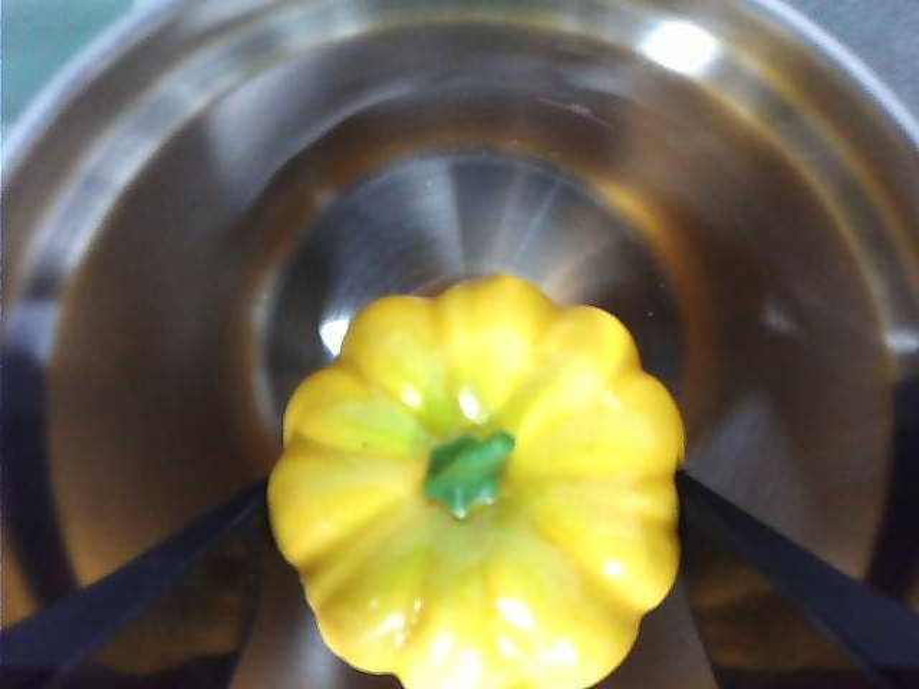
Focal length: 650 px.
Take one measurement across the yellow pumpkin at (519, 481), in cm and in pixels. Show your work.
True size ≈ 6.9 cm
Opposite edges: (269, 481), (672, 481)
Apparent size = 672 - 269 = 403 px
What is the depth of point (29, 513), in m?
0.111
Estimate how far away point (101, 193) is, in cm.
11.7
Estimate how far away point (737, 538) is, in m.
0.094
